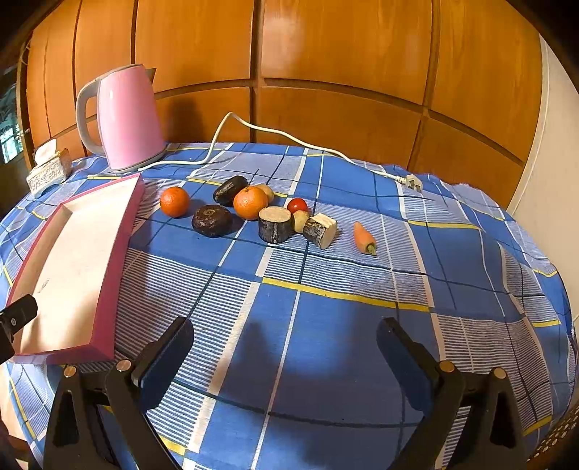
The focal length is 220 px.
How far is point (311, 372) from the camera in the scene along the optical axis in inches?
5.37

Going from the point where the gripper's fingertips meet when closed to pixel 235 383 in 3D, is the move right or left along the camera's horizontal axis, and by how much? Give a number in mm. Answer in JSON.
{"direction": "left", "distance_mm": 33}

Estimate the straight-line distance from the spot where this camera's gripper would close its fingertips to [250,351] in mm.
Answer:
46

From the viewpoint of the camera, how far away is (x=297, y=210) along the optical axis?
0.247 meters

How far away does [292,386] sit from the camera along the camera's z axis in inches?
5.03

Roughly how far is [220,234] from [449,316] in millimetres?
256

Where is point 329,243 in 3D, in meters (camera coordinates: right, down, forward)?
(0.048, -0.009, 0.234)

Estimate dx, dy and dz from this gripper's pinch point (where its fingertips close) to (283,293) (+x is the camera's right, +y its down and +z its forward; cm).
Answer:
(-0.2, -0.1, 5.8)

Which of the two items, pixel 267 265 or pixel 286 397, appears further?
pixel 267 265

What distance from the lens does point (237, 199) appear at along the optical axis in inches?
9.81

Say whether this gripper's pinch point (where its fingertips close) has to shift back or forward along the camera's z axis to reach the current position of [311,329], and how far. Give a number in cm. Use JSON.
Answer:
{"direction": "forward", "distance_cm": 3.3}

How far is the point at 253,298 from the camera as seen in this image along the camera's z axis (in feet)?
0.594

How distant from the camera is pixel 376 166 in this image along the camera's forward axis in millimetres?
431

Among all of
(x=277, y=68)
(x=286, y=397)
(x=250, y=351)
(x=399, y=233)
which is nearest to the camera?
(x=286, y=397)

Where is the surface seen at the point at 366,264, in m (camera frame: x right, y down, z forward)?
(0.084, 0.014, 0.220)

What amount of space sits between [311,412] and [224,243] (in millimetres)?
179

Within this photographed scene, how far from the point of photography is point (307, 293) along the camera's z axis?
18.9cm

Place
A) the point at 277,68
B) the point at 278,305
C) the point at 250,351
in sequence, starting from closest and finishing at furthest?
the point at 250,351
the point at 278,305
the point at 277,68

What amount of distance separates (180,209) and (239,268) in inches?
4.49

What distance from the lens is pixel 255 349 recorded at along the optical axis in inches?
5.80

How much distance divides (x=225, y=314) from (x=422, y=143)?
52.7 centimetres

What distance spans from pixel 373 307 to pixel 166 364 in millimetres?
167

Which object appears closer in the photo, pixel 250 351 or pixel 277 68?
pixel 250 351

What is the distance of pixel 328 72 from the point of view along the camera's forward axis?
34.9 cm

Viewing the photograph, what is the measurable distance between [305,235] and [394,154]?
37.5cm

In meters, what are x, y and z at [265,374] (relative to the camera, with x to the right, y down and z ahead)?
(-0.013, 0.083, 0.133)

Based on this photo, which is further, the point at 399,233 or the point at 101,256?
the point at 399,233
